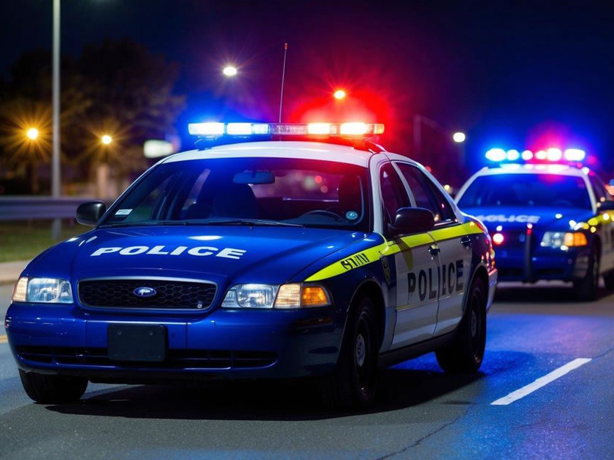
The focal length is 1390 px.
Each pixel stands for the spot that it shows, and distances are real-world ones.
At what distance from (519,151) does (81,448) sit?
1251cm

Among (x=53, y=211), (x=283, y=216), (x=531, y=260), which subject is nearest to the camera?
(x=283, y=216)

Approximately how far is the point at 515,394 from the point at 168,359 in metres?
2.72

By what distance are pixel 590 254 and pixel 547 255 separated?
0.69 metres

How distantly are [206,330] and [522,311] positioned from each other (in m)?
9.07

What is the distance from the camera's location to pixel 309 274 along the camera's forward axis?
7.57 meters

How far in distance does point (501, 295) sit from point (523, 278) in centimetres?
162

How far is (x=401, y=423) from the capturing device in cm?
782

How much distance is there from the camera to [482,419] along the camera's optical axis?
8009 millimetres

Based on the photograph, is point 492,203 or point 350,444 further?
point 492,203

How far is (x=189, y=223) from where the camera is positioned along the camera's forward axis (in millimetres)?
8653

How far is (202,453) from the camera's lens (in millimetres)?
6790

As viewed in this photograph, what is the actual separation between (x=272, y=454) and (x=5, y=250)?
68.4ft

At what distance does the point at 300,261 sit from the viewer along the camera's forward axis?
765 centimetres

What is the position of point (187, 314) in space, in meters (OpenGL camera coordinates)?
(-0.63, -0.45, -7.40)

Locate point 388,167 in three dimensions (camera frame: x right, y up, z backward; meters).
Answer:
(0.55, 0.42, -9.38)

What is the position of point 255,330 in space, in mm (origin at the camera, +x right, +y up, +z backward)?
(-272, -530, -7357)

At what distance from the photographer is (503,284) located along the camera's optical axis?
20551 mm

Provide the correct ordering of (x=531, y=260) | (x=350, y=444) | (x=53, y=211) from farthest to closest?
(x=53, y=211), (x=531, y=260), (x=350, y=444)

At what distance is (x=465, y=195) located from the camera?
1805 centimetres

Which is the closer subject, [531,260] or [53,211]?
[531,260]

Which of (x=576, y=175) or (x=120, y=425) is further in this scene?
(x=576, y=175)

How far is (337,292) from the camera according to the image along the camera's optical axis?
7698 millimetres
